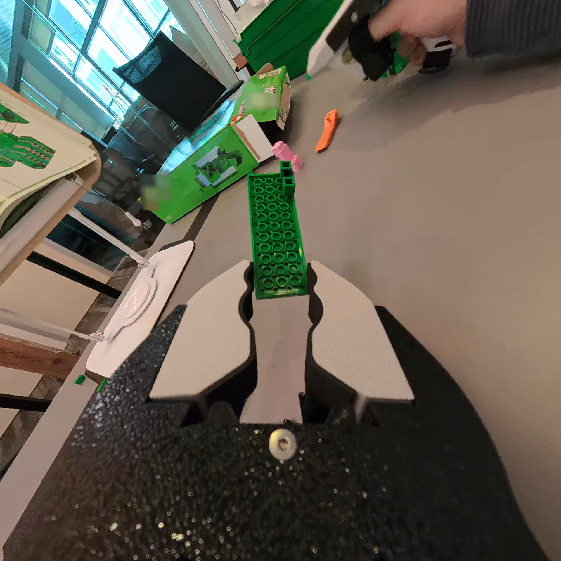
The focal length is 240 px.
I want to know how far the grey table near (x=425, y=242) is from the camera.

15.9cm

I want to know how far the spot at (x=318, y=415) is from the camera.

13.9cm

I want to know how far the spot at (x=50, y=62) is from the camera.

440.6cm

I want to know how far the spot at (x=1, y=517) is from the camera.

28.9cm

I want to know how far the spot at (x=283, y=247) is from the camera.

14.8cm

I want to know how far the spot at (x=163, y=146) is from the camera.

314.6cm

